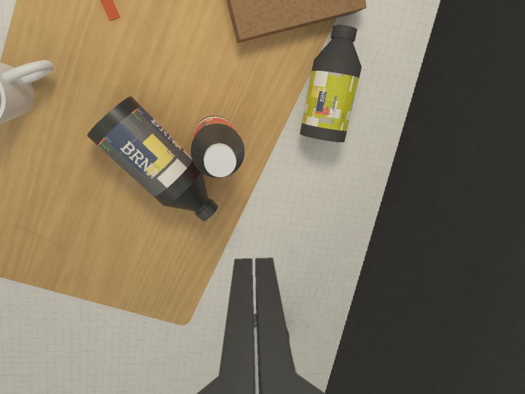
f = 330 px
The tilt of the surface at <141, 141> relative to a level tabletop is 21 degrees.
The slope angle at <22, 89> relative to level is 84 degrees.
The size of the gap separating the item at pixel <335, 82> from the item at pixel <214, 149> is 84 millimetres.
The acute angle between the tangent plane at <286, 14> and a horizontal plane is 0 degrees.
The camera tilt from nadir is 21 degrees.
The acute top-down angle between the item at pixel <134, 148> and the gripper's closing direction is 50 degrees.
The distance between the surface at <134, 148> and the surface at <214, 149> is 121 millimetres.
